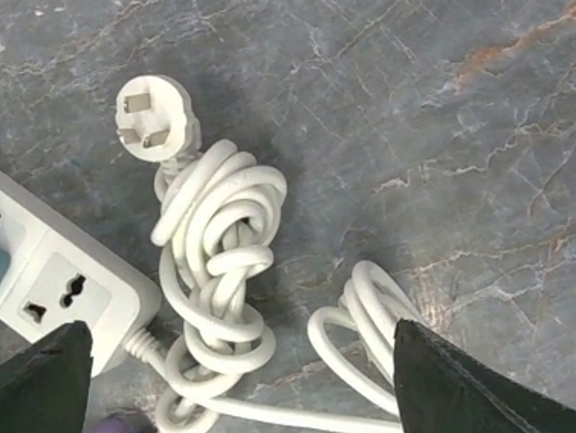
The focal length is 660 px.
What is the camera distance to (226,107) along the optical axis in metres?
0.314

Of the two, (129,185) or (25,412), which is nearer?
(25,412)

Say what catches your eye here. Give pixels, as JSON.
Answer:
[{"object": "white cord", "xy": [222, 251]}]

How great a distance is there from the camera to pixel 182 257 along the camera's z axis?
0.281 metres

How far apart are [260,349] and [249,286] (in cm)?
4.2

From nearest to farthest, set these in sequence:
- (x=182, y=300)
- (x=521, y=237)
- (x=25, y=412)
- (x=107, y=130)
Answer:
1. (x=25, y=412)
2. (x=182, y=300)
3. (x=521, y=237)
4. (x=107, y=130)

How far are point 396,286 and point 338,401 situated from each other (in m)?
0.061

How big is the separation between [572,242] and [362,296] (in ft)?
0.327

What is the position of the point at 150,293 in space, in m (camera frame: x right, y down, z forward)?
(-0.063, 0.035, 0.298)

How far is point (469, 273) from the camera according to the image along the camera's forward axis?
300mm

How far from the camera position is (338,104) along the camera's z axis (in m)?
0.309

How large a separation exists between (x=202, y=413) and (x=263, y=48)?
6.67 inches

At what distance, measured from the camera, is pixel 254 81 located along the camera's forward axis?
1.027ft

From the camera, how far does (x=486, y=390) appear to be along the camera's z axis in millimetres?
101

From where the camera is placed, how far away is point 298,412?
0.268 metres

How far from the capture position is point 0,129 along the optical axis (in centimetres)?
32.4

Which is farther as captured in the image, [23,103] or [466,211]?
[23,103]

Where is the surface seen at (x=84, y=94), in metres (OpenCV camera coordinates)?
(-0.099, -0.059, 0.321)
